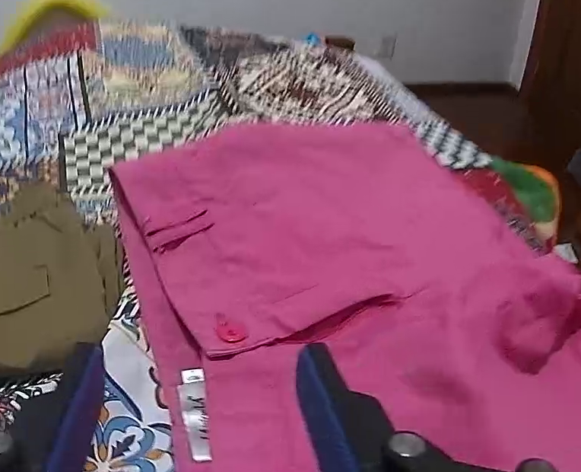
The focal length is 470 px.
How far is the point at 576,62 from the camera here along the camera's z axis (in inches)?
68.82

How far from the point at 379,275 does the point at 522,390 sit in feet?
0.429

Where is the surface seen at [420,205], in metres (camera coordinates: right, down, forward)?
(0.118, -0.027, 0.408)

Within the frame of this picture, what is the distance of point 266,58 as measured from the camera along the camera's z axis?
0.620 m

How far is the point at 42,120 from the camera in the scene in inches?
20.45

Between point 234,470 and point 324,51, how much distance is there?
23.84 inches

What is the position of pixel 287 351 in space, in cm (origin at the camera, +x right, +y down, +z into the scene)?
(0.0, 6.8, 27.3)

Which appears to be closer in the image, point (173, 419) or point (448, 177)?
point (173, 419)

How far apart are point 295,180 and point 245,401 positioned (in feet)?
0.617

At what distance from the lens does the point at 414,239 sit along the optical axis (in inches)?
14.33

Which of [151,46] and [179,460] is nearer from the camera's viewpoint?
[179,460]

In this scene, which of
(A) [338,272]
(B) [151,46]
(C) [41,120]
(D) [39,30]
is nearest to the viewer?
(A) [338,272]

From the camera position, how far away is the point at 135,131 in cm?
53.2

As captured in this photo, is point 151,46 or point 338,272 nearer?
point 338,272

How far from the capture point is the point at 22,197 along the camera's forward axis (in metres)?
0.392

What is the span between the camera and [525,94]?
2.117 m

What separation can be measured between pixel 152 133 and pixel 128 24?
0.320 m

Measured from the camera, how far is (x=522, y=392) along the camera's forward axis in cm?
27.2

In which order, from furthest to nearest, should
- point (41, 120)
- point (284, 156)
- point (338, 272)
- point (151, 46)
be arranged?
1. point (151, 46)
2. point (41, 120)
3. point (284, 156)
4. point (338, 272)

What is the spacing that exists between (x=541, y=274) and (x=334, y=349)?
15.6cm

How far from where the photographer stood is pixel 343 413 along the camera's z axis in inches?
3.62

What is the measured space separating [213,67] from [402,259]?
410mm

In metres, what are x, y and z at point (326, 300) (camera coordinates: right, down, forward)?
(0.024, 0.041, 0.298)
